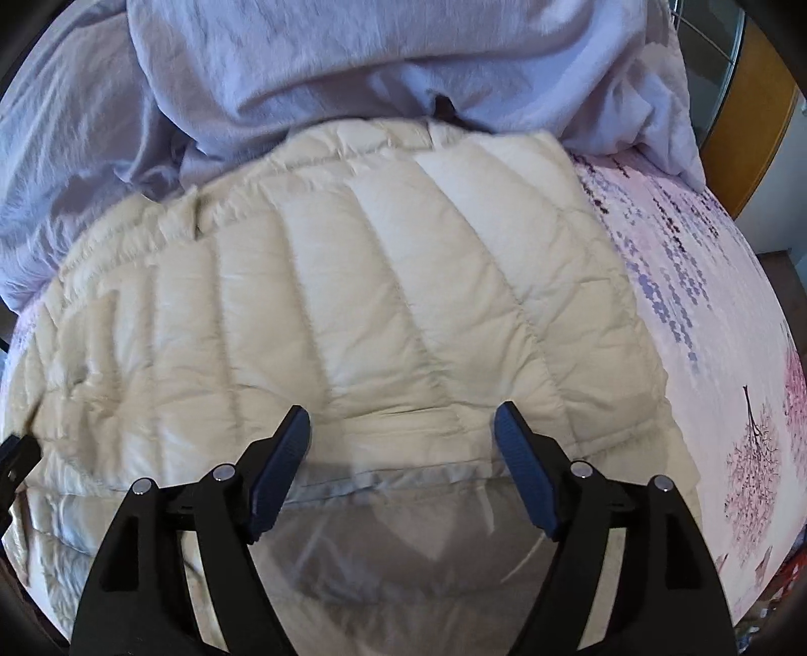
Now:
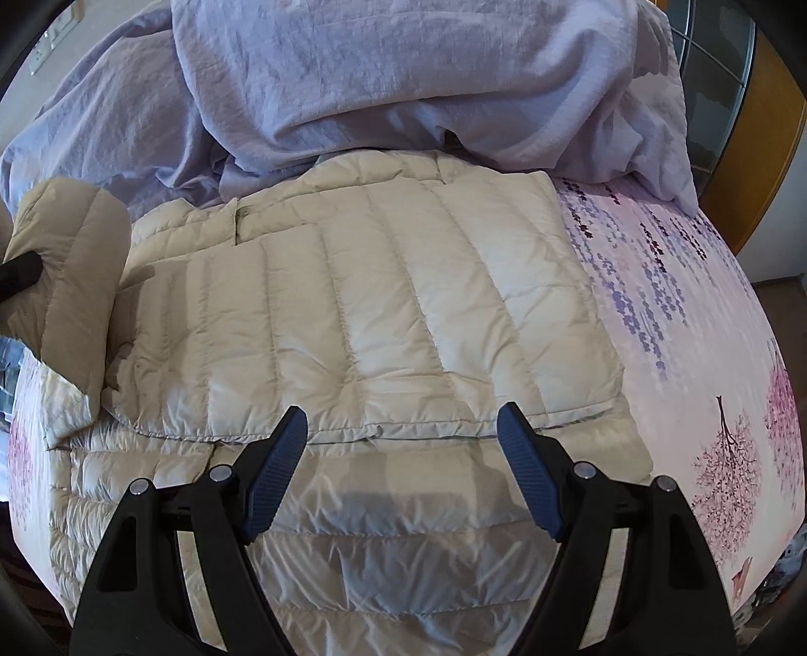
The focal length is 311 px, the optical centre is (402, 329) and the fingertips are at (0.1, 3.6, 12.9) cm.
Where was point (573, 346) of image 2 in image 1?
[609, 358]
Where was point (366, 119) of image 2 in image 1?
[344, 84]
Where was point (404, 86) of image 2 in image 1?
[389, 43]
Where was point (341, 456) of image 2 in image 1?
[334, 510]
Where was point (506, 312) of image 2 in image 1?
[525, 319]
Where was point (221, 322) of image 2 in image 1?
[171, 350]
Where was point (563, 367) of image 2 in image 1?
[599, 385]
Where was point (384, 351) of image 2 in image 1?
[372, 382]
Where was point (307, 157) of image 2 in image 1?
[277, 132]
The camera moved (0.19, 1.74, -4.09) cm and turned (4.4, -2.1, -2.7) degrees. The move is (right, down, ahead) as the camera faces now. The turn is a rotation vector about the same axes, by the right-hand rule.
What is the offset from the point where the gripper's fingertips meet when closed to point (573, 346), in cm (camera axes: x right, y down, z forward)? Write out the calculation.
Match in image 1: (609, 358)
Lens distortion: too large to triangulate
Depth ≈ 14.9 cm
Right of the camera ≈ 9.2 cm
Down from the camera ≈ 1.0 cm
From the fingertips = (right, down, depth) − fingertips = (9.2, 1.0, 14.9) − (0.1, 3.6, 12.9) = (9.1, -2.6, 2.0) cm
Between the fingers? no
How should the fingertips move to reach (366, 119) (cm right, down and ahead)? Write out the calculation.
Match in image 1: (344, 84)
Lens distortion: too large to triangulate
Depth ≈ 24.6 cm
Right of the camera ≈ -3.4 cm
Down from the camera ≈ -20.0 cm
From the fingertips = (right, down, depth) − fingertips = (-3.4, -20.0, 24.6) − (0.1, 3.6, 12.9) = (-3.5, -23.6, 11.7) cm
Between the fingers? no
